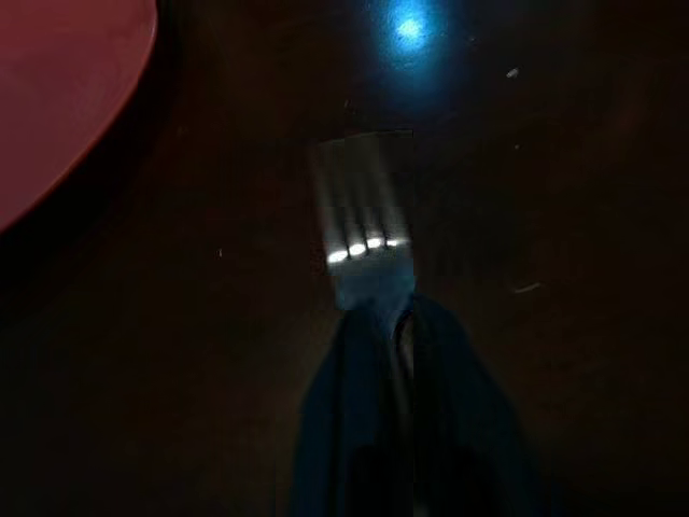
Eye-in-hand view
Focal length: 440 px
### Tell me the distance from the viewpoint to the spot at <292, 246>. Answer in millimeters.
126 millimeters

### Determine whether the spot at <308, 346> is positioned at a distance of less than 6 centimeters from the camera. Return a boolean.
False

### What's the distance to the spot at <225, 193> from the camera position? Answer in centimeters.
14.0 centimeters

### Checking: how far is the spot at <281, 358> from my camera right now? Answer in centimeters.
11.3 centimeters

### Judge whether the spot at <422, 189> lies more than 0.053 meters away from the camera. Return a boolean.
True

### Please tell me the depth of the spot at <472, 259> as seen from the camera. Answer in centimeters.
11.8 centimeters

